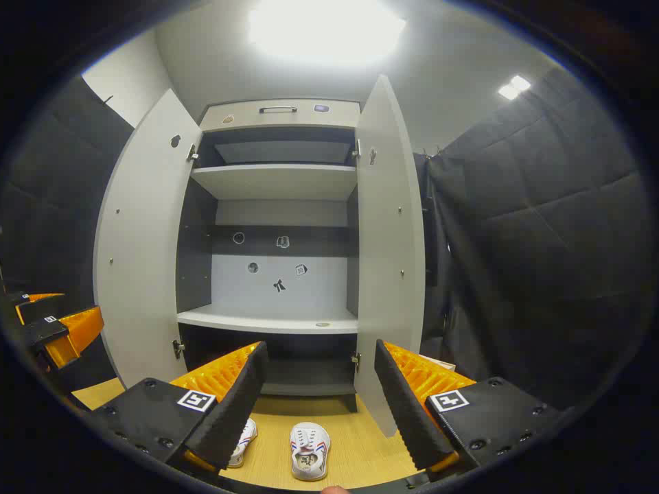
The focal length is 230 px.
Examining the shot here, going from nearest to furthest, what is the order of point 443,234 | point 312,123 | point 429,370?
point 429,370, point 312,123, point 443,234

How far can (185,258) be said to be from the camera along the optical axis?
50.2 centimetres

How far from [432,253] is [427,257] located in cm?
4.0

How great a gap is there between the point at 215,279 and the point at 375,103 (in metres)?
0.758

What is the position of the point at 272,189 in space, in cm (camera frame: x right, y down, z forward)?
(-17.8, -20.9, 65.4)

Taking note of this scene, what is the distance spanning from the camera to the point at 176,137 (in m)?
0.362

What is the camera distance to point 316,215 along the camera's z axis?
2.514 ft

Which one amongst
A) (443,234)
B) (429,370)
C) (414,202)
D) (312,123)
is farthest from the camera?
(443,234)

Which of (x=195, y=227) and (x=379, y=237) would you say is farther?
(x=195, y=227)

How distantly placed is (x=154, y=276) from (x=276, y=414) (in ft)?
1.606

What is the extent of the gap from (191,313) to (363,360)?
0.444 metres

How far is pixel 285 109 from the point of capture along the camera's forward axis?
53.3cm

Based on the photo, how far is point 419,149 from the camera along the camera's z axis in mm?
1255

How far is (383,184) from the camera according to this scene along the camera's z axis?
0.360m

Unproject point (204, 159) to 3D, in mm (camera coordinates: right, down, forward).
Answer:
(-373, -304, 534)

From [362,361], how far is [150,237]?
0.536 metres

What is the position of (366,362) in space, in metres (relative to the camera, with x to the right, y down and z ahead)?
(0.076, 0.259, 0.374)

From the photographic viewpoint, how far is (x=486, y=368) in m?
0.670

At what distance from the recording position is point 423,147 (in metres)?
1.261

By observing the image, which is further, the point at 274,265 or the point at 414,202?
the point at 274,265

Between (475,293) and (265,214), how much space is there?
3.253 ft

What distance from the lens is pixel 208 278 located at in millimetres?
649

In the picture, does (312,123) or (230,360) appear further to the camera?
(312,123)
